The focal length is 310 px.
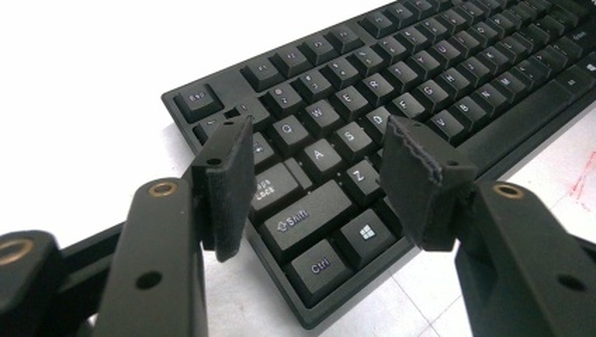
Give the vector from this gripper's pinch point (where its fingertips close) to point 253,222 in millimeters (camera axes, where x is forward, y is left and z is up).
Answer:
(17, 23, -27)

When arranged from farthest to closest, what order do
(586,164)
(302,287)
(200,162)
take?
(586,164) > (302,287) > (200,162)

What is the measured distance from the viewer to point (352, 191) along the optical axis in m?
0.14

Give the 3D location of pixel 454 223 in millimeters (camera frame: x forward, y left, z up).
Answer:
(82, -42, -15)

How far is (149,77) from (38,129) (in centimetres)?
6.1

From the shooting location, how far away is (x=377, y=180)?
13.4 cm

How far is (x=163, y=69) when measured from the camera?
183 millimetres

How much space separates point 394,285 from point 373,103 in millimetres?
90

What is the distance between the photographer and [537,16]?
0.21 metres

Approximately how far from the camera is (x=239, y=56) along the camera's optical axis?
193 millimetres

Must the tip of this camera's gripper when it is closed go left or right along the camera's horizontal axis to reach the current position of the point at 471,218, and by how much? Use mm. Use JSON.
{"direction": "right", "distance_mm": 38}

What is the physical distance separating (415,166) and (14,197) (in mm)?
169

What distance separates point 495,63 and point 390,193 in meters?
0.13

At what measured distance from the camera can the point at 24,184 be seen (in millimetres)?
140

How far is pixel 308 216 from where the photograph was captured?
124 mm

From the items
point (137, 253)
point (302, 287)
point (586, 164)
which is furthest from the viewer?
point (586, 164)

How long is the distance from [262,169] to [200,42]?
0.369 feet

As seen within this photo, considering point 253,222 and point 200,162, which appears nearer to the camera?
point 200,162

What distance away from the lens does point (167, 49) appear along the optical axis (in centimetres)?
19.1

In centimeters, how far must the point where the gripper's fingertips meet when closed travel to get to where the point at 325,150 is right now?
3.3

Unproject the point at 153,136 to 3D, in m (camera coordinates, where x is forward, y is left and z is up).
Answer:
(0.159, 0.076, 0.017)

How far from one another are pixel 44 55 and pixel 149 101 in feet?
0.24

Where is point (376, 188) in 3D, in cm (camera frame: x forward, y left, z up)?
(13.3, -3.4, -0.9)

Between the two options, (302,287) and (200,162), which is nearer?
(200,162)

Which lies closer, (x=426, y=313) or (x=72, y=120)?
(x=426, y=313)

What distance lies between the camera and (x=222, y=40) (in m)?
0.20

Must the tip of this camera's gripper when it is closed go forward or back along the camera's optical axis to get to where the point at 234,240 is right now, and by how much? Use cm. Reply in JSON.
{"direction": "back", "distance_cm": 2.1}
